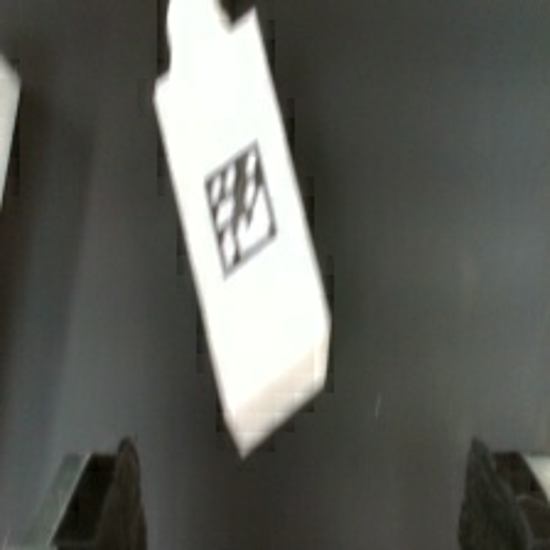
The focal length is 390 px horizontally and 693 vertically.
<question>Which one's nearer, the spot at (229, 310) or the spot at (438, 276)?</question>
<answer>The spot at (229, 310) is closer to the camera.</answer>
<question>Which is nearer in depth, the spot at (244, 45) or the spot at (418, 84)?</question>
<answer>Going with the spot at (244, 45).</answer>
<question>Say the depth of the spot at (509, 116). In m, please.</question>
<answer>The spot at (509, 116) sits about 0.166 meters away.</answer>
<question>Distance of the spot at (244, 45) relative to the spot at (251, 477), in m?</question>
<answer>Close to 0.089 meters.</answer>
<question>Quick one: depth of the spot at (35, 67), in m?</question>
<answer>Roughly 0.162 meters from the viewpoint.</answer>
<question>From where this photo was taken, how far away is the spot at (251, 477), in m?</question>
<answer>The depth is 0.148 meters.</answer>
